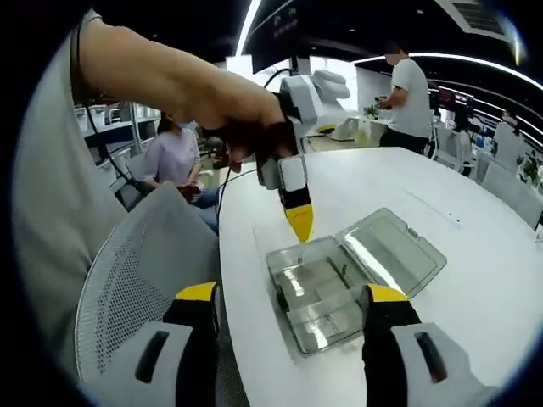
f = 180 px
Does the spot at pixel column 365, row 123 fall at a range of less than 2 m from the camera?
Answer:
no
What's the camera's distance to the spot at pixel column 242, row 63, in metres? Round it. Just the number.
Answer:
2.8
The spot at pixel column 247, row 151 and the spot at pixel column 378, row 181: which of them is farther from the lens?
Answer:
spot at pixel column 378, row 181
How much distance separates the camera from the spot at pixel column 357, row 112, in metres? Round it. Just the number.
Answer:
4.0
Depth estimate for the spot at pixel column 371, row 92, please. Answer in metres. Round it. Just the number.
Answer:
3.7
Tell me the distance from the viewpoint to the spot at pixel column 337, row 235. Answer in metres. Round it. Just the number.
Answer:
0.3
